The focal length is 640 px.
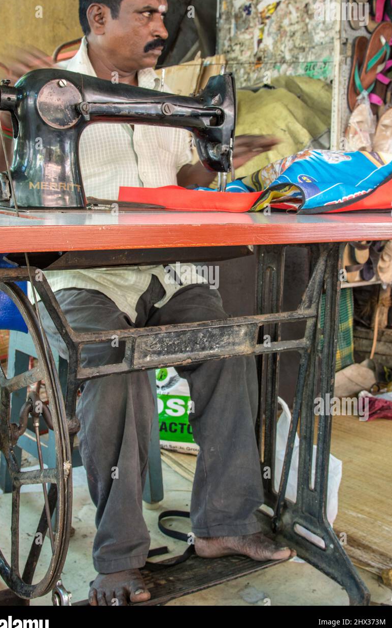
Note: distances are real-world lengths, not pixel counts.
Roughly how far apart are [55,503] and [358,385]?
7.46ft

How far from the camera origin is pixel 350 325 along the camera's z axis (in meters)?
3.63

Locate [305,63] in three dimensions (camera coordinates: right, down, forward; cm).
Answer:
(58, -135, 338)

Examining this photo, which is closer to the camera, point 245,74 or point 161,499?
point 161,499

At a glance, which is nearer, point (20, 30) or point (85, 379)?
point (85, 379)

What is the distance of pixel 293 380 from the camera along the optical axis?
3033 millimetres

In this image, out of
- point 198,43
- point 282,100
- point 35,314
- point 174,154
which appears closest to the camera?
point 35,314

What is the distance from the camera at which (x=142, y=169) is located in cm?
191

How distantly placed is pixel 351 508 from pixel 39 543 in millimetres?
1140

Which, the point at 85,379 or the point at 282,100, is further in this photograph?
the point at 282,100

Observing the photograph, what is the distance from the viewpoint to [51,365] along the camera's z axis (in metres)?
1.12

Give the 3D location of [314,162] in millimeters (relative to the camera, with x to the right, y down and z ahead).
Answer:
(307, -395, 1646)

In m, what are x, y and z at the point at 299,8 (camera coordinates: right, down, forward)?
(0.55, -1.63, 3.35)

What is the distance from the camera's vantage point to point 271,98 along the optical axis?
3.24 metres

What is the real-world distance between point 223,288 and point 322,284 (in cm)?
145

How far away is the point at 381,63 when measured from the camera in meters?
3.29

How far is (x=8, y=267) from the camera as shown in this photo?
1185 mm

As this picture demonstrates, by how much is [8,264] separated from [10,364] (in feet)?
3.73

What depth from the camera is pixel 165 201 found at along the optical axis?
1545mm

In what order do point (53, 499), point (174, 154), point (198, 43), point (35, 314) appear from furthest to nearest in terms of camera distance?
point (198, 43), point (174, 154), point (53, 499), point (35, 314)

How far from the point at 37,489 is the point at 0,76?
214cm

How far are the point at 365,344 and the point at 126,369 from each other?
8.73 feet

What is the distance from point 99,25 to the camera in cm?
191
